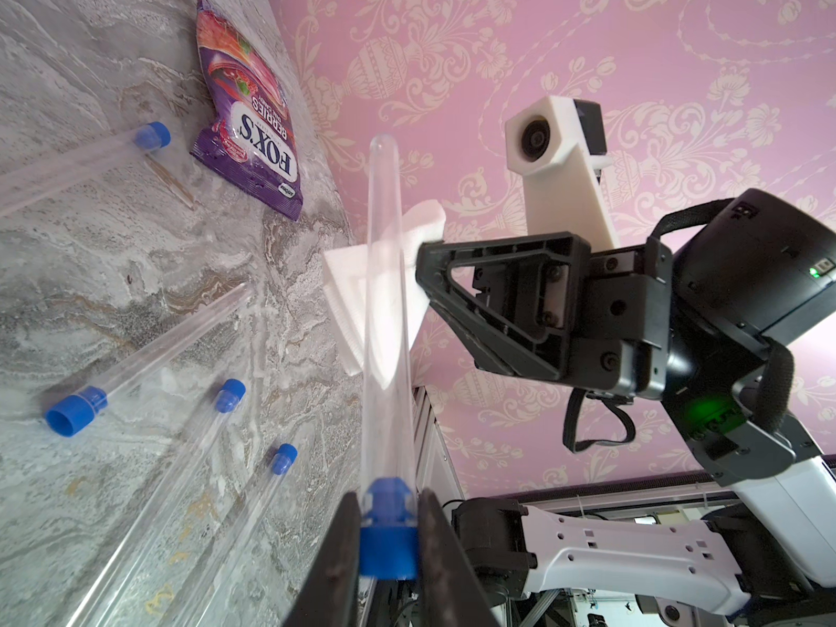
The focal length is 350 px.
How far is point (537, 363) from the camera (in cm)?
15.8
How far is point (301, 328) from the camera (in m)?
0.371
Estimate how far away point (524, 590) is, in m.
0.347
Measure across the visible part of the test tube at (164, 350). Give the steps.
Real size ≈ 15.7 cm
Opposite edges: (51, 428), (252, 290)
Apparent size = sqrt((252 - 51)^2 + (428 - 290)^2) = 244 px
